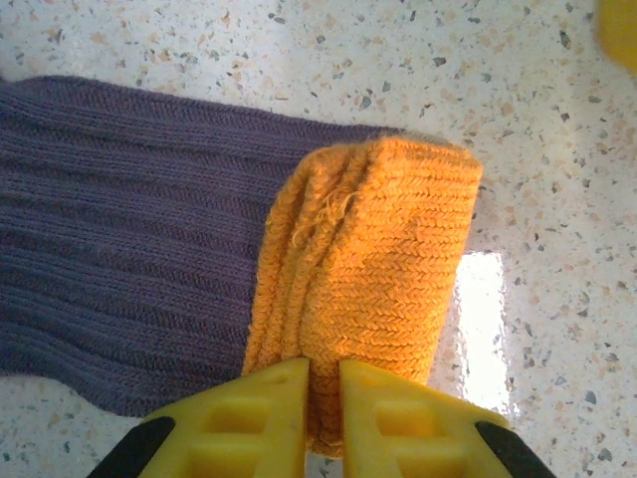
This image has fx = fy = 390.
Of the spot at (259, 24) and the spot at (112, 327), which sits deeper in the scene?
(a) the spot at (112, 327) (b) the spot at (259, 24)

(b) the spot at (259, 24)

Of the spot at (321, 246) and the spot at (273, 101), which sits deeper in the scene?
(a) the spot at (321, 246) (b) the spot at (273, 101)

(b) the spot at (273, 101)

Is the spot at (41, 264) or the spot at (617, 96) the nearer one?
(a) the spot at (41, 264) (b) the spot at (617, 96)

(a) the spot at (41, 264)

From the camera, how far is the spot at (240, 222)?
(a) 1.8 inches (b) 2.6 inches (c) 3.9 inches (d) 1.2 inches

(c) 3.9 inches

what is distance between the spot at (273, 101) and the spot at (617, 96)
(a) 15.8 inches (b) 4.0 inches (c) 7.9 inches (d) 31.6 inches

(b) 4.0 inches

How far is the spot at (259, 24) to the spot at (240, 222)?
(a) 3.4 inches (b) 2.3 inches (c) 1.0 inches (d) 1.5 inches

(b) 2.3 inches

